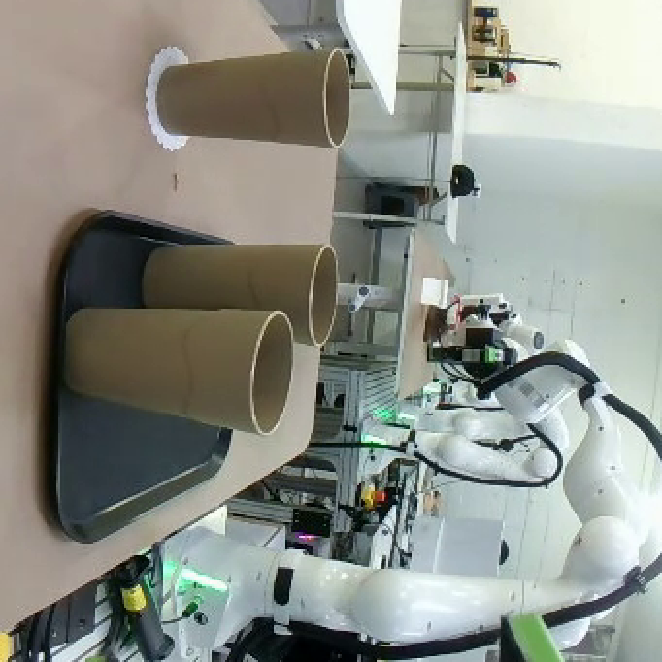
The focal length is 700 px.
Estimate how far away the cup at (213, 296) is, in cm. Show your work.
Physical size ≈ 16.4 cm
Edges: (142, 296), (334, 296)
Size in the image = 334 - 142 = 192 px
Distance = focal length * physical size / size in the image = 700 * 16.4 / 192 = 59.8 cm
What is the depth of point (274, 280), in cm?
55.5
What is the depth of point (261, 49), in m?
0.816
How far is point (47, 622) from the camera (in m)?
0.708
